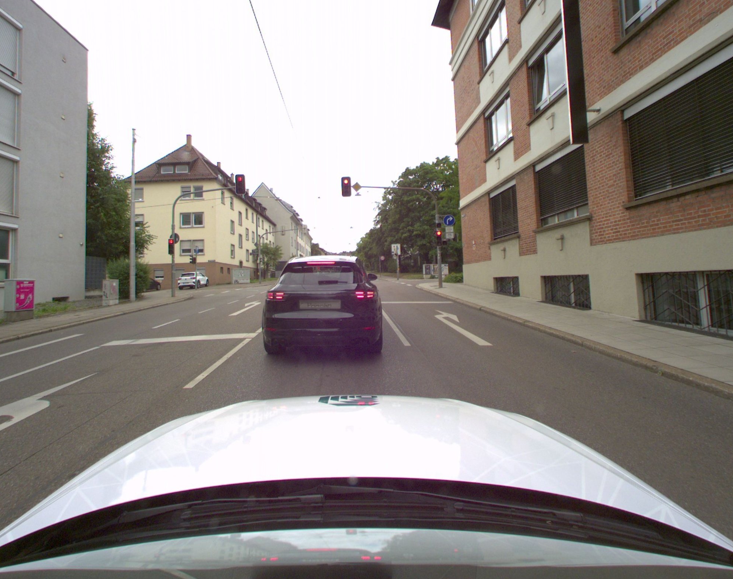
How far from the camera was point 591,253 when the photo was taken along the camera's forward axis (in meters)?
9.77

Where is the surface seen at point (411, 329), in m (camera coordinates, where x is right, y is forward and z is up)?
(0.95, 8.20, -0.86)

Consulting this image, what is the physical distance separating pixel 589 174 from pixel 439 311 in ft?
17.7

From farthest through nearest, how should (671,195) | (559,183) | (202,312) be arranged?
(202,312) → (559,183) → (671,195)

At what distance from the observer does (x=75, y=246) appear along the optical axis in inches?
639

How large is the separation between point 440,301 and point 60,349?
11.7 m

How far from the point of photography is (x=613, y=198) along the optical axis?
8.88m

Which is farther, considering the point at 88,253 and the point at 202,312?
the point at 88,253

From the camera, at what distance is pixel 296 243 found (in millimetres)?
75221

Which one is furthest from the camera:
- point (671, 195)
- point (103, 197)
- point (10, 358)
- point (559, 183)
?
point (103, 197)

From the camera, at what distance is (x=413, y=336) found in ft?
24.8

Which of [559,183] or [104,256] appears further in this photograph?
[104,256]

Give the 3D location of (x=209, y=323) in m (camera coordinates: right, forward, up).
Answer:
(-4.29, 9.60, -0.88)

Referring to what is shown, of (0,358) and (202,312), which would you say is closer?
(0,358)

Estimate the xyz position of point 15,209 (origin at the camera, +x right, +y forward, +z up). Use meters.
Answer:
(-14.04, 13.21, 3.12)

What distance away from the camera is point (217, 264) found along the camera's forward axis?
36683 mm

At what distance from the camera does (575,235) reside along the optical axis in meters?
10.4

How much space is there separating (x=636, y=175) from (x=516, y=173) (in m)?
5.31

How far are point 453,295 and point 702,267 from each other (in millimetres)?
8684

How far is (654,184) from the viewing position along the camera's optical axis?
790 centimetres

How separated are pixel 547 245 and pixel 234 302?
12441mm

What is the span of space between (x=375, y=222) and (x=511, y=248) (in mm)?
39677

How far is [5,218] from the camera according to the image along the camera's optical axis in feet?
41.6
